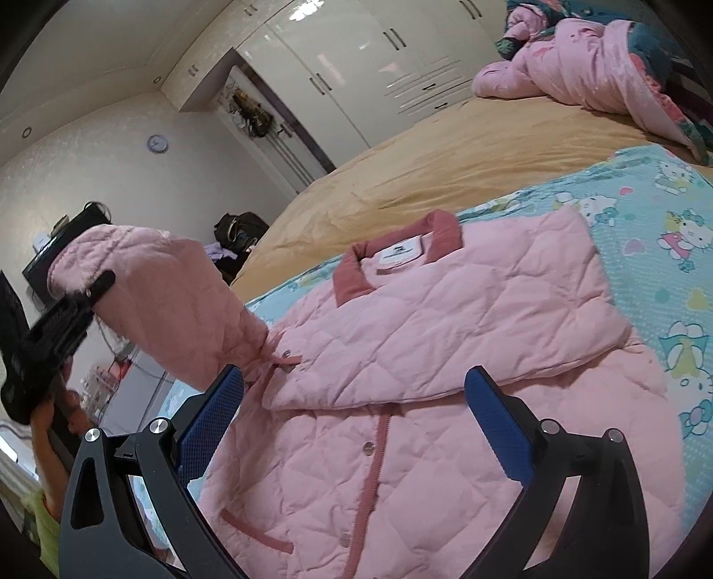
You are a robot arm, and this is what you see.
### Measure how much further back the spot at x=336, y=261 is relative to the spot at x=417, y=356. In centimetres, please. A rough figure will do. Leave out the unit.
37

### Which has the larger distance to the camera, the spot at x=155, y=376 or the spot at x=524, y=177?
spot at x=155, y=376

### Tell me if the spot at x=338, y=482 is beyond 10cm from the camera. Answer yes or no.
yes

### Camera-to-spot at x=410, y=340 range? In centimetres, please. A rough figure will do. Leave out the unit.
26

